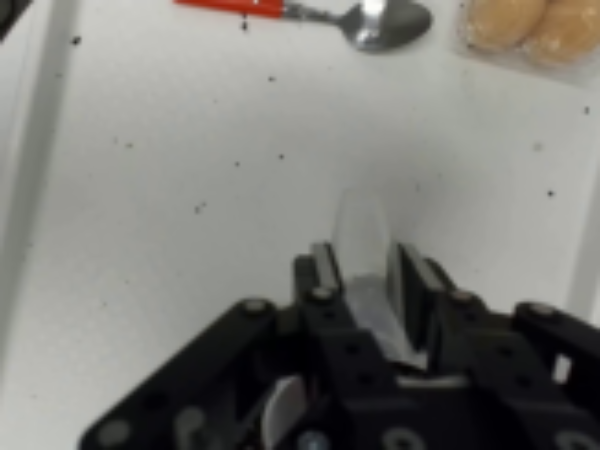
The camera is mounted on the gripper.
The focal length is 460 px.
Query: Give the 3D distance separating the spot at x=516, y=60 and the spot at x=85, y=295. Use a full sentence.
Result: The segment joining the spot at x=516, y=60 and the spot at x=85, y=295 has a length of 0.37 metres.
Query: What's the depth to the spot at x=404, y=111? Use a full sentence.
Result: The camera is separated from the spot at x=404, y=111 by 0.36 metres.
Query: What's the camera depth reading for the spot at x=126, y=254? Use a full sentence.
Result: The depth of the spot at x=126, y=254 is 0.35 metres.
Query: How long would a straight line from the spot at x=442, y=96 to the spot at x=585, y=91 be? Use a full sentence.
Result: The actual distance between the spot at x=442, y=96 and the spot at x=585, y=91 is close to 0.11 metres.
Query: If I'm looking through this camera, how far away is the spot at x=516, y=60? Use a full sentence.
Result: Looking through the camera, the spot at x=516, y=60 is about 0.36 metres away.
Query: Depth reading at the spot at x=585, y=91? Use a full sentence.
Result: The camera depth at the spot at x=585, y=91 is 0.37 metres.
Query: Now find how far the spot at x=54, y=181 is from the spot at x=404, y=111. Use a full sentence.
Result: As the crow flies, the spot at x=404, y=111 to the spot at x=54, y=181 is 0.27 metres.
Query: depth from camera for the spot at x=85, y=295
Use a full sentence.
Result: The spot at x=85, y=295 has a depth from the camera of 0.34 metres.
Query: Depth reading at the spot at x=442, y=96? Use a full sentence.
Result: From the lens, the spot at x=442, y=96 is about 0.36 metres away.
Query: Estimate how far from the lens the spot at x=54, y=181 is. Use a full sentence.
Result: From the lens, the spot at x=54, y=181 is about 0.34 metres away.
